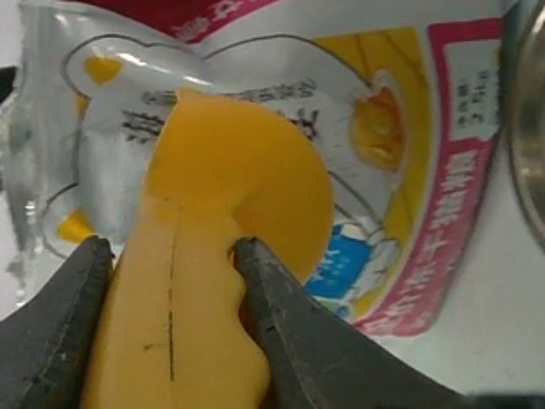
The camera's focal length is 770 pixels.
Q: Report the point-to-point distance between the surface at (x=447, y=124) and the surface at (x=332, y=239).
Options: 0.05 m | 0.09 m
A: 0.09 m
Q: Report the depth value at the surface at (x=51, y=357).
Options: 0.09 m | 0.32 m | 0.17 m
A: 0.09 m
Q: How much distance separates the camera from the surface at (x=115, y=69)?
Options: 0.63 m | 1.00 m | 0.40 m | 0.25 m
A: 0.40 m
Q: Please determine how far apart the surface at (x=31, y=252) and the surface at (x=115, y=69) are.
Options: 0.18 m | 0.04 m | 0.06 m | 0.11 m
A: 0.11 m
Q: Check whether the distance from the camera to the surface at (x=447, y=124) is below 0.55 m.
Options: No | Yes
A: Yes
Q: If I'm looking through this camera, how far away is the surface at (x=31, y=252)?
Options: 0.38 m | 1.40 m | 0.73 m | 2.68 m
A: 0.38 m
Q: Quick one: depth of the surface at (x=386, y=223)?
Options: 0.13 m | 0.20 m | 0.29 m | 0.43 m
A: 0.43 m
